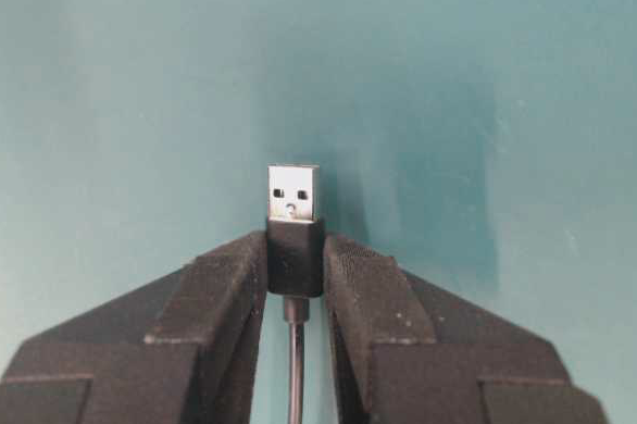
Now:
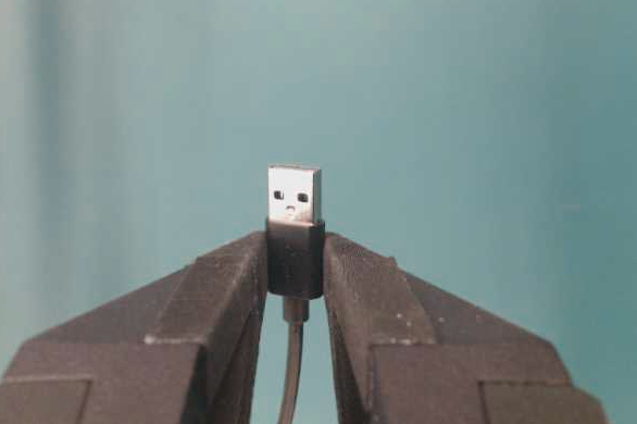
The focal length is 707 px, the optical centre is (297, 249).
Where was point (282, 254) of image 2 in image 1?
moved
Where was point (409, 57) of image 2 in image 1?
out of view
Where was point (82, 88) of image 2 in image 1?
out of view
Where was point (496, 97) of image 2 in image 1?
out of view
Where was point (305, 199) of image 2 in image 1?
moved
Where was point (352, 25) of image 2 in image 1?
out of view
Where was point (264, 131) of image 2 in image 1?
out of view
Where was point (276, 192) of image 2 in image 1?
moved
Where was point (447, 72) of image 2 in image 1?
out of view
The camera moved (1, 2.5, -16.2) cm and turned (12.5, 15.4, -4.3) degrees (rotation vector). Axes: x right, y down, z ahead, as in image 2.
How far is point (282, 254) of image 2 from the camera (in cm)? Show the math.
Same point in image 1: it moved, so can't triangulate
Depth by eye ≈ 15.6 cm
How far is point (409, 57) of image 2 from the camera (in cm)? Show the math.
Same point in image 1: out of view, so can't triangulate
Depth by eye ≈ 31.8 cm
